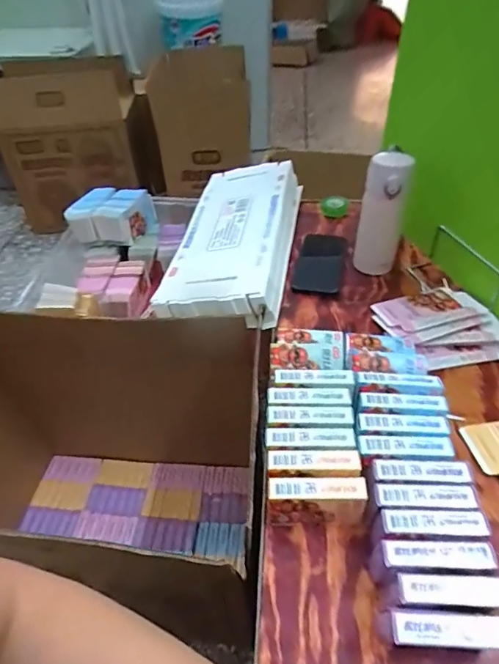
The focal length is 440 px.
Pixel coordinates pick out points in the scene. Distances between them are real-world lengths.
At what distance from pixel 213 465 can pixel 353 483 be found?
2.296ft

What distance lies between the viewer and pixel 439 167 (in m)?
0.77

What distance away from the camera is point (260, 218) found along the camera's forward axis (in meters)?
0.78

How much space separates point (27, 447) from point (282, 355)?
2.678 ft

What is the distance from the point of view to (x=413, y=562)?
368 millimetres

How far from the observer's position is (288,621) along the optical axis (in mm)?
400

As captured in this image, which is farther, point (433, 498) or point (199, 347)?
point (199, 347)

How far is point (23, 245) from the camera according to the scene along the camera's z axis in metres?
2.01

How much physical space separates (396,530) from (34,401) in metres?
0.84

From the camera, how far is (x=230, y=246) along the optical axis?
0.77 metres

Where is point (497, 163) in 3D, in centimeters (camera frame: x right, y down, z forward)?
(42.6, -29.0, 75.6)

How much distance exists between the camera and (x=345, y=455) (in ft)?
1.45

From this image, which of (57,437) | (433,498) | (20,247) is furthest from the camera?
(20,247)

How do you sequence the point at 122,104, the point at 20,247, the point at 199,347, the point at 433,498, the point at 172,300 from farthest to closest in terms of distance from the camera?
the point at 20,247 → the point at 122,104 → the point at 199,347 → the point at 172,300 → the point at 433,498

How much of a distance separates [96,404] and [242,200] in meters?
0.55

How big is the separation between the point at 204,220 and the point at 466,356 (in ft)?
1.71

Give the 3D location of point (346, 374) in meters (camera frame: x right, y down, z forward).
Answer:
(0.114, 0.050, 0.515)

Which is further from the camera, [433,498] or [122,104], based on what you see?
[122,104]

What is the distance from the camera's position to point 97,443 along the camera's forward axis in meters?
1.08

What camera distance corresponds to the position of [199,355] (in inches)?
31.40

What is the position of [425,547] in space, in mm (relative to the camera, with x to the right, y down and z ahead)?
(151, 185, 377)

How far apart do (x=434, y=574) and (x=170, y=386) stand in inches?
25.65
